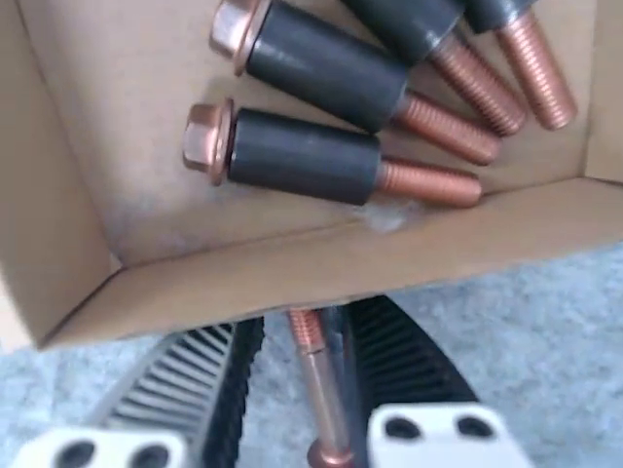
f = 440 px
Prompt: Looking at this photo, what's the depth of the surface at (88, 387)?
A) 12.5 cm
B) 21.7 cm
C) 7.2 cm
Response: A)

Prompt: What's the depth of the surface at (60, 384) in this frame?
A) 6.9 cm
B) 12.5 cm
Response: B)

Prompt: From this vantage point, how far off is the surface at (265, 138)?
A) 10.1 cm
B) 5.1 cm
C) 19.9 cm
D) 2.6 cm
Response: A)

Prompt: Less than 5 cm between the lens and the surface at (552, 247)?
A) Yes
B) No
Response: B)

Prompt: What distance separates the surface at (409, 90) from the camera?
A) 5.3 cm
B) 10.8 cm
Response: B)

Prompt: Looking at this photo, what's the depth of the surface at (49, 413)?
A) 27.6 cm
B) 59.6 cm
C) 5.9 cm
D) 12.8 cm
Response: D)

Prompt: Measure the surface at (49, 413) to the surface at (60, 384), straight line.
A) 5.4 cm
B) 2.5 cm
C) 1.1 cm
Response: C)

